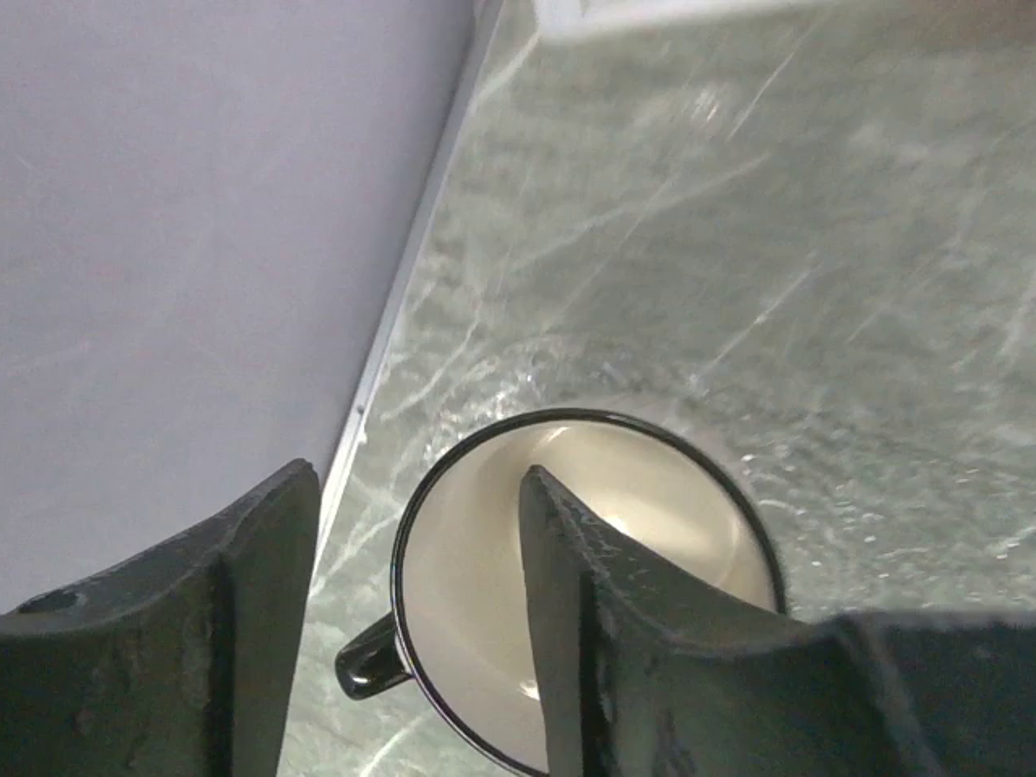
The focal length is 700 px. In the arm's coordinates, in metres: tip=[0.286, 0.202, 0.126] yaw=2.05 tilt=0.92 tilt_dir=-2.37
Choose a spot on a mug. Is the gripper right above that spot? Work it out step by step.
Mug: pixel (445, 643)
Where the gripper would land: (448, 465)
Gap right in the picture ≈ -0.002 m
Gap up in the picture ≈ -0.045 m
Picture right, in the arm's axes = (cos(yaw), sin(yaw)) = (cos(2.05), sin(2.05)) = (-0.461, 0.887)
Picture up, in the arm's axes = (-sin(yaw), cos(yaw)) = (-0.887, -0.461)
Move = gap right · picture right + gap up · picture up = -0.002 · (-0.461, 0.887) + (-0.045) · (-0.887, -0.461) = (0.041, 0.019) m
Goal = tip + move = (0.286, 0.202) + (0.041, 0.019) = (0.327, 0.221) m
Distance to move = √(0.041² + 0.019²) = 0.045 m
Lined up (within 0.02 m)? 0.045 ≥ 0.02, so no
